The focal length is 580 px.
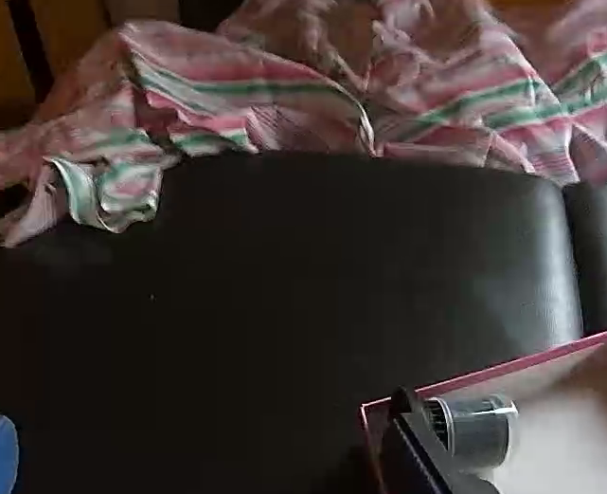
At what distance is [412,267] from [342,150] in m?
0.235

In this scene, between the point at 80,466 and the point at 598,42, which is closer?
the point at 80,466

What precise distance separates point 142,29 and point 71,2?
66.6 cm

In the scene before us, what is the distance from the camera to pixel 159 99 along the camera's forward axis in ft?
2.225

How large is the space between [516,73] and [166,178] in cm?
47.4

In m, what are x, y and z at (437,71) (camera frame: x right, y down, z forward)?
(0.184, -0.231, 0.743)

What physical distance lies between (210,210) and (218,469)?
287mm

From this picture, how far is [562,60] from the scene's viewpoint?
749 mm

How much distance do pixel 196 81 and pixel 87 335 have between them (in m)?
0.414

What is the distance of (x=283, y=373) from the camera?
393 millimetres

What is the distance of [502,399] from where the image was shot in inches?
11.80

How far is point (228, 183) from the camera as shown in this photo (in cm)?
59.6

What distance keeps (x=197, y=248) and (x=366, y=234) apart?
151mm

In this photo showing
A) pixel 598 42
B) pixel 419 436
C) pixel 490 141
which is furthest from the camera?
pixel 598 42

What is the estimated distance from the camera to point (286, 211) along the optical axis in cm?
54.8

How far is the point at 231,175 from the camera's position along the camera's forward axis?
60.8 cm

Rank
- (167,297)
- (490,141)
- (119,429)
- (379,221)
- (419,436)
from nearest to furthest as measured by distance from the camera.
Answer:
(419,436) < (119,429) < (167,297) < (379,221) < (490,141)

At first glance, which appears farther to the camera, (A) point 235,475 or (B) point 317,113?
(B) point 317,113

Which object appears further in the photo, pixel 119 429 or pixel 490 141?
pixel 490 141

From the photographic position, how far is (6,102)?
42.39 inches

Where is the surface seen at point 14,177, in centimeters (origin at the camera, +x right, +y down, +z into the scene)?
(-34.4, -8.6, 63.4)

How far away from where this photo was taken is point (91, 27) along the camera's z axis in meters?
1.346

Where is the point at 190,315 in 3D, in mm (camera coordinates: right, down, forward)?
(-87, 53, 445)
